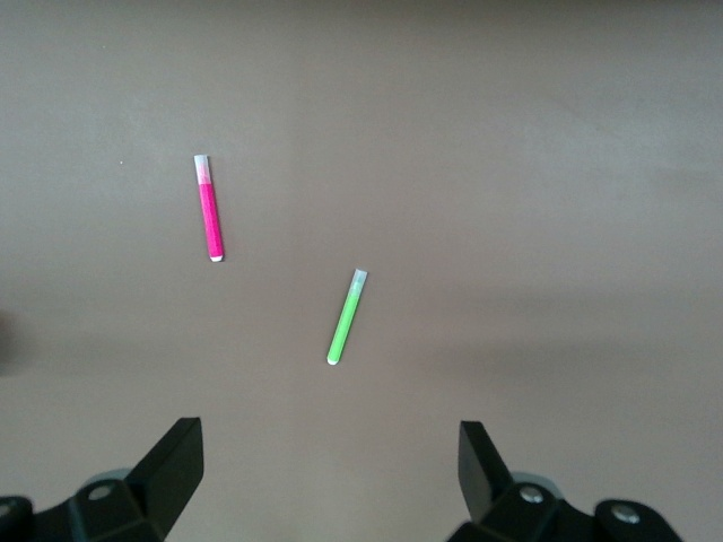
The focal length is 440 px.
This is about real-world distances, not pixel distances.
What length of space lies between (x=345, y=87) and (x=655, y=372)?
0.57 m

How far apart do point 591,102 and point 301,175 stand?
14.79 inches

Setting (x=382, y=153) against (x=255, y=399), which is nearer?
(x=382, y=153)

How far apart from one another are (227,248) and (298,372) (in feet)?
0.62

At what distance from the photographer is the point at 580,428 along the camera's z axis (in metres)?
0.61

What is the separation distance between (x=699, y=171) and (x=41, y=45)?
0.83 metres

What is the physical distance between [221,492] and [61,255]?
39.1 cm

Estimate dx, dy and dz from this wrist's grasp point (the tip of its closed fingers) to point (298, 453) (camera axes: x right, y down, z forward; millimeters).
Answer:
(-81, 194, 449)

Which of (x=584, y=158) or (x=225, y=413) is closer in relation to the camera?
(x=584, y=158)

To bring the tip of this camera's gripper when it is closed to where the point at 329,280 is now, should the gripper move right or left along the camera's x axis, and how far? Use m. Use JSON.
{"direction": "left", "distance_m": 0.035}

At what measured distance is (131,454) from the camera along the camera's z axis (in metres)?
0.61

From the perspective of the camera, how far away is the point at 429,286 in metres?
0.58

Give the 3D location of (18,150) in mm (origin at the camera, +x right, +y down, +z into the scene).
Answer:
(-429, -152, 538)

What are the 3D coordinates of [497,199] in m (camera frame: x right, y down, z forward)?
(0.171, -0.094, 0.561)

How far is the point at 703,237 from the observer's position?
1.884 ft

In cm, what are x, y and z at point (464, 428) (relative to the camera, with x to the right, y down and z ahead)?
(3.7, 5.7, 15.8)

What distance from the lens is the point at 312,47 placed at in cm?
52.7

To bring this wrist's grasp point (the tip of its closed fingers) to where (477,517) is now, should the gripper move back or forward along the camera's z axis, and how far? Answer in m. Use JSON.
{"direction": "back", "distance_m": 0.029}

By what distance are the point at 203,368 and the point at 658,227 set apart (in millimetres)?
633

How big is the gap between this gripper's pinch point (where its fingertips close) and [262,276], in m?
0.43

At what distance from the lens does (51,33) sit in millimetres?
518

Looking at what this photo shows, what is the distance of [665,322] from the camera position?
593 millimetres

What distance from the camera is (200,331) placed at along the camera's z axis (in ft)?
1.91

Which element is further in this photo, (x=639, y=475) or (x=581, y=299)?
(x=639, y=475)

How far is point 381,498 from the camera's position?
62.7cm
